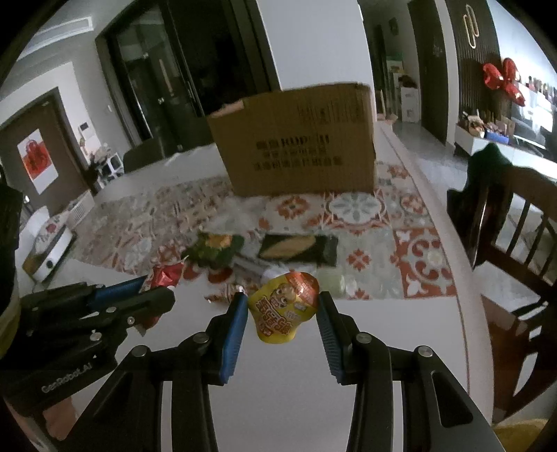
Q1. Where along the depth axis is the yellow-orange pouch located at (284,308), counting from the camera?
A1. 10.9 cm

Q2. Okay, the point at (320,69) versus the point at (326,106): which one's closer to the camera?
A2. the point at (326,106)

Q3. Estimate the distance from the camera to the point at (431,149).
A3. 183.6 cm

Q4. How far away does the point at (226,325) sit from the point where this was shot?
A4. 8.5 cm

